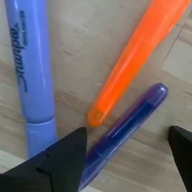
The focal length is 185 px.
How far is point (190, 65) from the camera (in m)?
0.094
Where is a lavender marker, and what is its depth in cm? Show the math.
Pixel: (28, 68)
Edges: (17, 79), (51, 76)
Apparent size = √((51 - 17)² + (79 - 76)²) = 34 px
Physical size ≈ 1.5 cm
Distance from the camera = focal length · physical size / apparent size = 185 · 1.5 / 34 = 8.2 cm
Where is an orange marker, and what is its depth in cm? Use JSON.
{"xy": [141, 57], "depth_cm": 8.8}
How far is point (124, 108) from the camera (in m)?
0.101
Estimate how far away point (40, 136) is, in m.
0.093
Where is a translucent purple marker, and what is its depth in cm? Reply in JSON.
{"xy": [124, 130], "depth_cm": 10.2}
